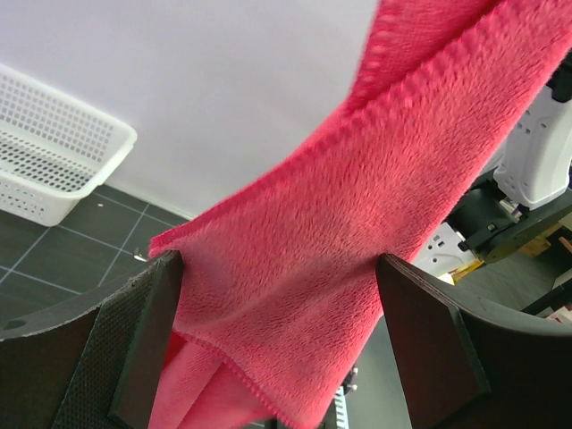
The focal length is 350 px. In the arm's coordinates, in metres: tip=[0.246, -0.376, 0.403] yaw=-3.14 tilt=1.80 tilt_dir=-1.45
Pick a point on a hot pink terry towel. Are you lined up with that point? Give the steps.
Hot pink terry towel: at (279, 313)
Spot straight below the gripper: (278, 259)
Offset right in the image: about 0.009 m
Offset up in the image: about -0.014 m
Image right, in the arm's axes = (cos(yaw), sin(yaw)) = (cos(-3.14), sin(-3.14)) = (-1.000, -0.002)
Image up, in the arm's axes = (-sin(yaw), cos(yaw)) = (0.002, -1.000)
Move = offset right * image right + offset up * image up = 0.009 * (-1.000, -0.002) + (-0.014) * (0.002, -1.000) = (-0.009, 0.014) m
Target = tip + move = (0.246, -0.376) + (-0.009, 0.014) = (0.237, -0.362) m
Length of the move = sqrt((-0.009)^2 + 0.014^2) = 0.017 m
Lined up (within 0.02 m)? 0.017 < 0.02, so yes
